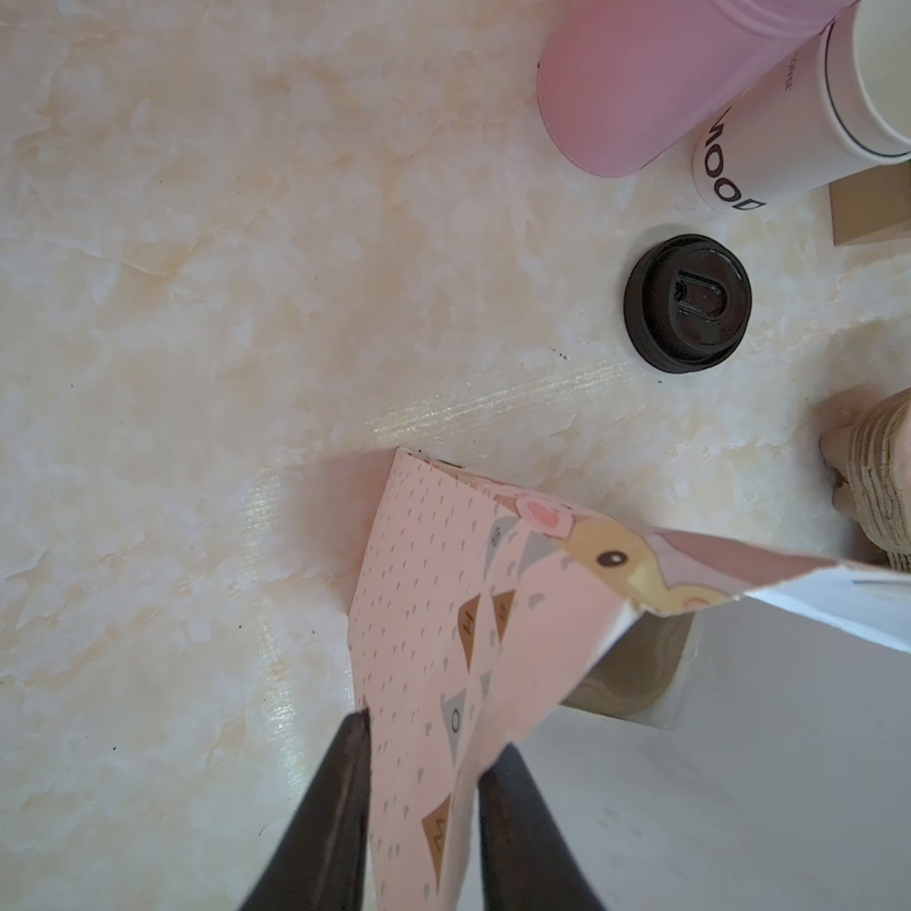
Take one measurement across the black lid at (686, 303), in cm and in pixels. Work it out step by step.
Physical size ≈ 8.7 cm
Endpoints: (624, 303), (750, 303)
Size in pixels = 750 − 624 = 126 px
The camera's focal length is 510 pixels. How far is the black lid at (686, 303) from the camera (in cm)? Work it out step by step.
Distance from the camera = focal length × physical size / size in pixels = 510 × 8.7 / 126 = 35.2 cm
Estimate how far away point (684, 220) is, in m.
0.374
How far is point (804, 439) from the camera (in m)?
0.402
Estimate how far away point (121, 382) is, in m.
0.307
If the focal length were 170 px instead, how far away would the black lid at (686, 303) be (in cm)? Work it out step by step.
Distance from the camera = focal length × physical size / size in pixels = 170 × 8.7 / 126 = 11.7 cm
